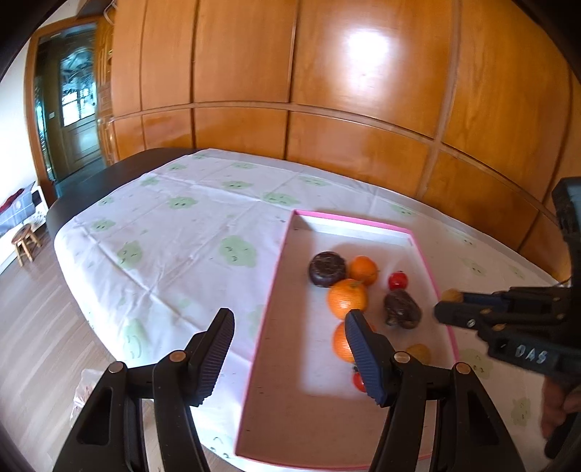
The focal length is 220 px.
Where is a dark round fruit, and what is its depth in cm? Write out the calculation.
Pixel: (327, 268)
Opposite edges: (309, 278), (343, 259)
Apparent size = √((343 - 309)² + (278 - 259)²) = 39 px
True size ≈ 4.3 cm
Depth = focal length · true size / apparent size = 220 · 4.3 / 39 = 24.3 cm
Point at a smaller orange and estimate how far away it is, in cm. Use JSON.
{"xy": [364, 271], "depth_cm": 23.1}
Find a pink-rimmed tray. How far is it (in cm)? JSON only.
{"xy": [305, 416], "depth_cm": 13.9}
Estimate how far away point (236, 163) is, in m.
0.53
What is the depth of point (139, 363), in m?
0.16
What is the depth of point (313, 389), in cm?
15.8
